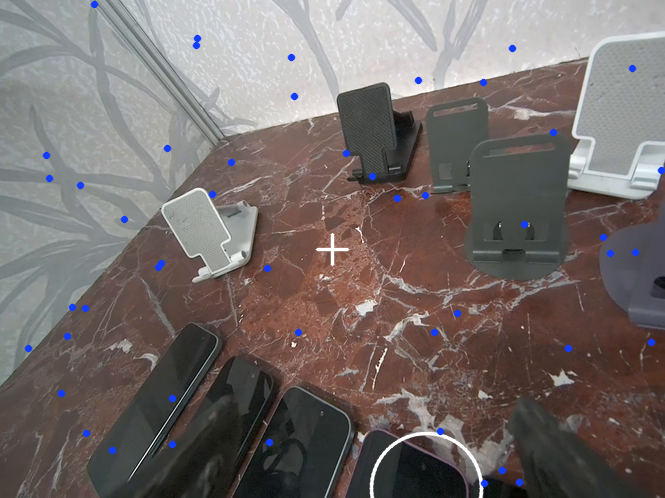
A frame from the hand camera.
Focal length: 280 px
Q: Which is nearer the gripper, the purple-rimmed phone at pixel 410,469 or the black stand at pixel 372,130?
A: The purple-rimmed phone.
